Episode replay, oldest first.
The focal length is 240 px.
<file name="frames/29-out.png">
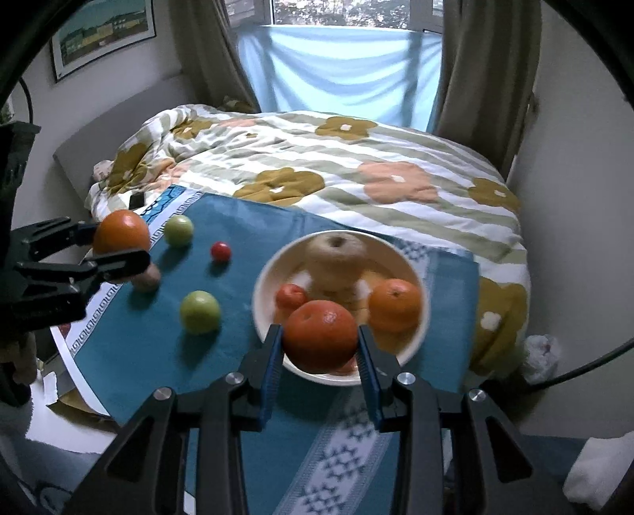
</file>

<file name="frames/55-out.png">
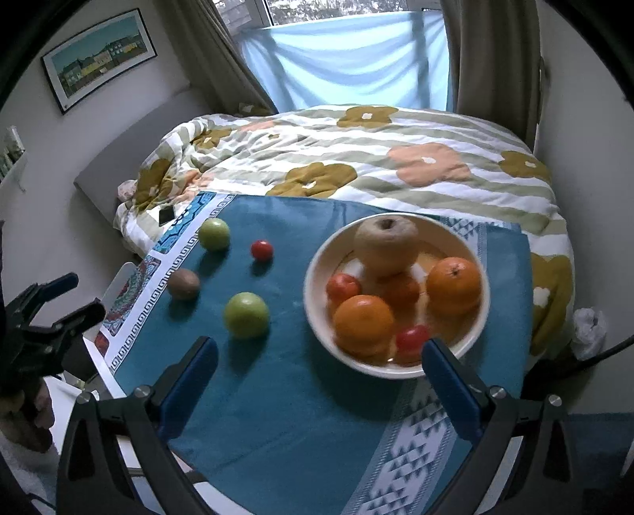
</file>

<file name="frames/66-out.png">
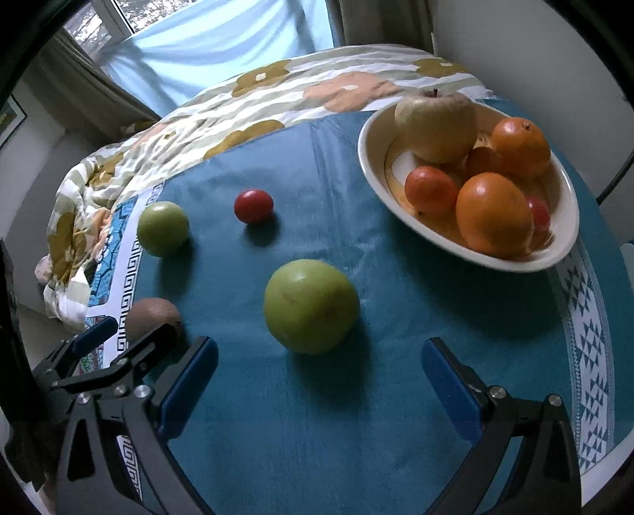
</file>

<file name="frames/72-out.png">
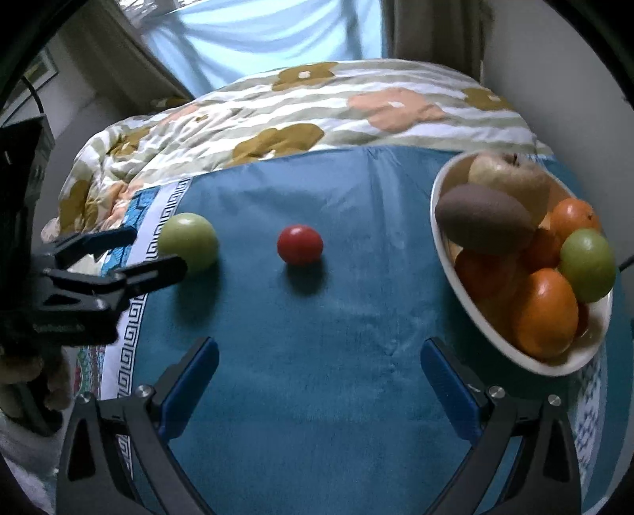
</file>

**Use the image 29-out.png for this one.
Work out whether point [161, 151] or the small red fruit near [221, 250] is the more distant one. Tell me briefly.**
Point [161, 151] is the farther one.

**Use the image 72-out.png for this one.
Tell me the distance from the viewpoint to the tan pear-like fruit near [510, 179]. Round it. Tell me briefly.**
Estimated at 4 inches.

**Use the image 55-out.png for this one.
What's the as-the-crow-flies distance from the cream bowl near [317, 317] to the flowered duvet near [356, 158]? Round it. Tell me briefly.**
roughly 27 inches

